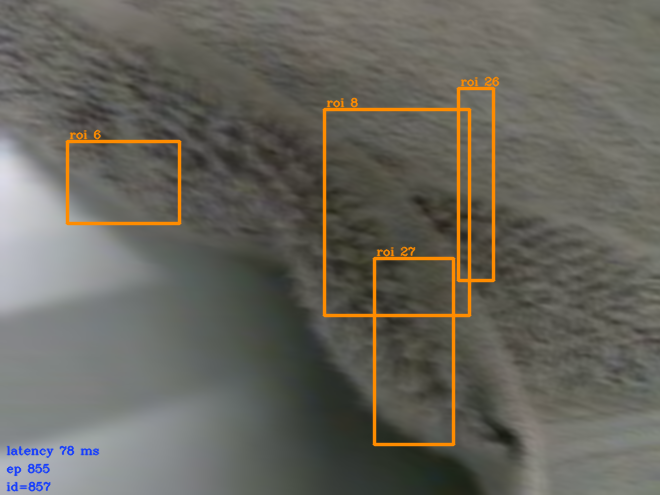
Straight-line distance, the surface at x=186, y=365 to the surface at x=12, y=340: 3 centimeters.
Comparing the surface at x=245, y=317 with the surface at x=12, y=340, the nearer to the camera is the surface at x=12, y=340.
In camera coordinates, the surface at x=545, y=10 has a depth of 34 centimeters.
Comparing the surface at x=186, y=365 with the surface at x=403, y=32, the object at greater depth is the surface at x=403, y=32.
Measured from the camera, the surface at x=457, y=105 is 27 centimeters away.
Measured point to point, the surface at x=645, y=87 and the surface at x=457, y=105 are 10 centimeters apart.
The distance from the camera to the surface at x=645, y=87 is 34 centimeters.
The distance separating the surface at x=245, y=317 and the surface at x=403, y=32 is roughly 13 centimeters.
